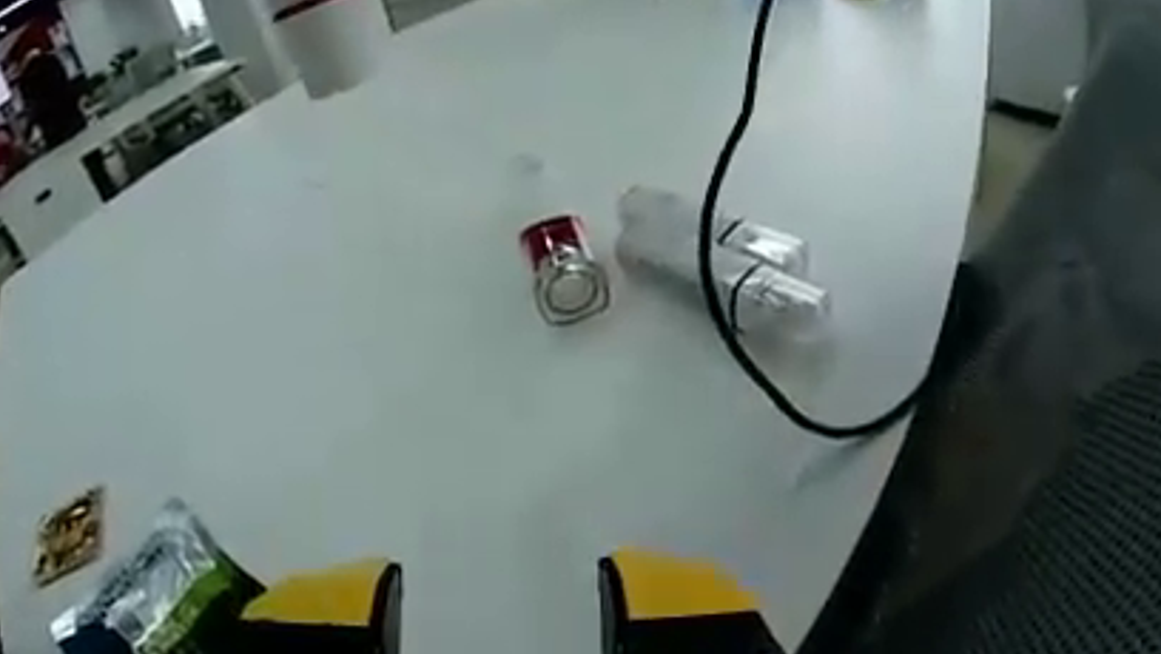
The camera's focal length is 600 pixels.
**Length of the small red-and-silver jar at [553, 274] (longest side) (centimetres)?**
6.1 centimeters

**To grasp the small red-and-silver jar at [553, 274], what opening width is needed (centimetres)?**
3.6 centimeters

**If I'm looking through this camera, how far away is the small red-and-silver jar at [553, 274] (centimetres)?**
31.4 centimeters

